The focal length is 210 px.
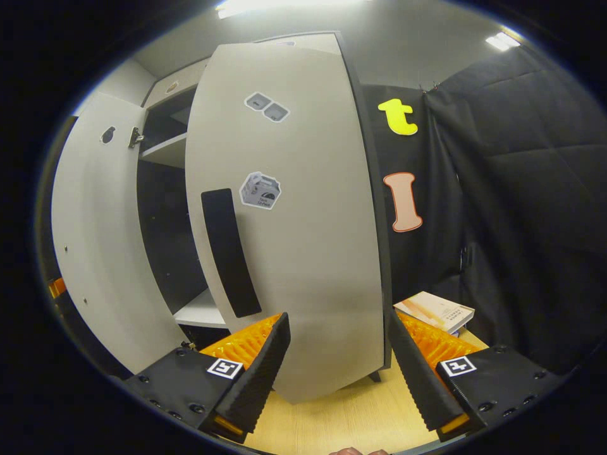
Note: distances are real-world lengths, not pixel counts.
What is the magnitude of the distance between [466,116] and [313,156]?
2.817 ft

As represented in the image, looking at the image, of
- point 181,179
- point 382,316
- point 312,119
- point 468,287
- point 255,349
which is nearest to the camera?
point 255,349

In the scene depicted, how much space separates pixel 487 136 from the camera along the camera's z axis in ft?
1.511

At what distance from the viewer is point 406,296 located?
86.1 cm

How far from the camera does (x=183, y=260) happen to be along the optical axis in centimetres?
50.4

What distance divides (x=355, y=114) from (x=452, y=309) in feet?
2.380

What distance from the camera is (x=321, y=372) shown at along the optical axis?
292 mm

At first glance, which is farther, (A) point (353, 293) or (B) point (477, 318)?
(B) point (477, 318)

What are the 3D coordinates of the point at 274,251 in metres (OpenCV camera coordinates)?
(-0.038, 0.035, 0.261)

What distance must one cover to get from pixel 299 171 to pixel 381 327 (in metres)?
0.337

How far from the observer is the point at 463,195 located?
72.7 cm

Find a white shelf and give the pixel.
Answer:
(169, 150)

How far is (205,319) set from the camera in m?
0.376

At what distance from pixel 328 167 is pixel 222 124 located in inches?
6.53

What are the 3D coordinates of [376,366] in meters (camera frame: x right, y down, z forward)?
(0.145, 0.352, 0.327)

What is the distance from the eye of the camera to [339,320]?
293 millimetres

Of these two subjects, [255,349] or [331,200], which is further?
[331,200]

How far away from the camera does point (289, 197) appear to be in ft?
0.852
